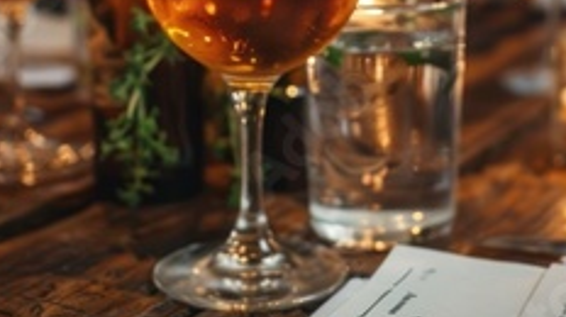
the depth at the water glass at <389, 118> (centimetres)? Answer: Looks like 84.3cm.
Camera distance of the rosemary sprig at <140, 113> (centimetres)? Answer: Approximately 87.0cm.
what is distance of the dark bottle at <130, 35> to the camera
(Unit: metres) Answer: 0.874m from the camera.
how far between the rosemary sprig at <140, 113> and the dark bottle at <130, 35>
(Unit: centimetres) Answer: It's about 3.4cm.
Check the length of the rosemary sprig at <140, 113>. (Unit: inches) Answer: Probably 3.3in.
